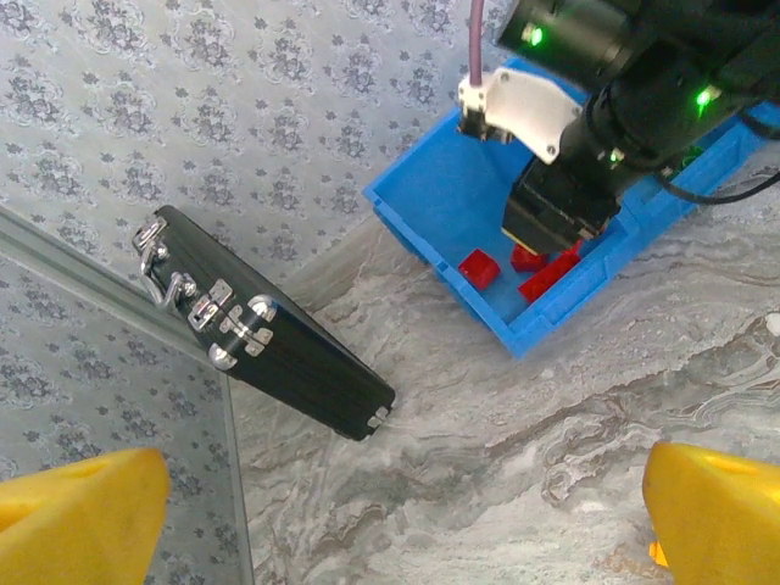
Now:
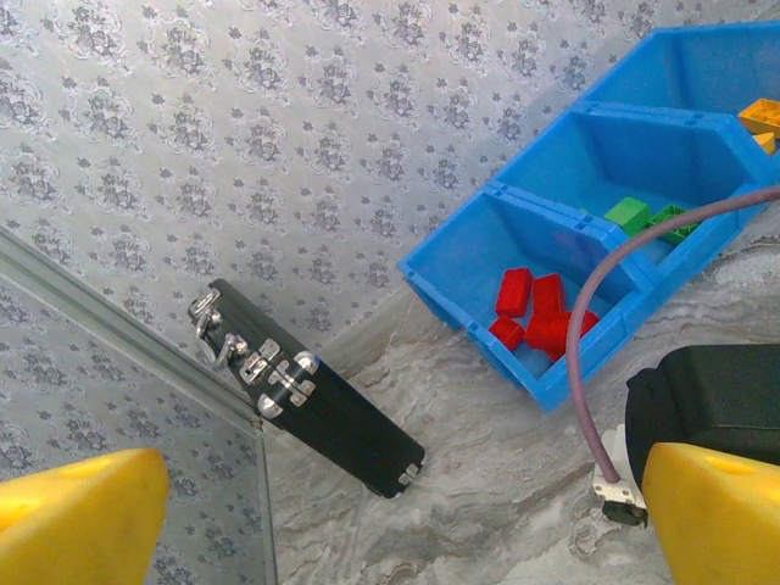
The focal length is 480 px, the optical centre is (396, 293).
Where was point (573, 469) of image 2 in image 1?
[549, 414]
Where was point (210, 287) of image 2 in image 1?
[155, 214]
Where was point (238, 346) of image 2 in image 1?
[186, 287]
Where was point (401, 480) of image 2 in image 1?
[370, 423]
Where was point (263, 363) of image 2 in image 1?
[214, 308]
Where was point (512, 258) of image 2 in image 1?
[488, 185]
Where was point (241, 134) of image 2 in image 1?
[180, 31]
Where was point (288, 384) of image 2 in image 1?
[241, 333]
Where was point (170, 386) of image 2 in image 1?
[121, 322]
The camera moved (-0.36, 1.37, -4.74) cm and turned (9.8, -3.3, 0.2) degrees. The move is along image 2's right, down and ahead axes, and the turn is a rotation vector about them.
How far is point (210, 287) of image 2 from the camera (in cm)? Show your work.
In image 1: (155, 214)
Lens distortion: small
Without the rotation = (155, 214) rotated by (-9.8, 3.3, -0.2) degrees = (191, 299)
Parallax in x = 191 - 210 = -19 px
Pixels from centre = 191 - 396 = -205 px
Depth = (focal length × move right - pixels from centre × move ahead) / parallax = (480 × (-0.36) - (-205) × (-4.74)) / (-19) = (-172.8 - 971.7) / (-19) = -1144.5 / (-19) = 60.2 cm
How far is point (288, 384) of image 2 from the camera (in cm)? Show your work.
In image 1: (241, 333)
Lens distortion: small
Without the rotation = (241, 333) rotated by (-9.8, 3.3, -0.2) degrees = (267, 417)
Parallax in y = 417 - 384 = 33 px
Pixels from centre = 417 - 293 = 124 px
Depth = (focal length × move down - pixels from centre × move ahead) / parallax = (480 × 1.37 - 124 × (-4.74)) / 33 = (657.6 - (-587.76)) / 33 = 1245.36 / 33 = 37.7 cm
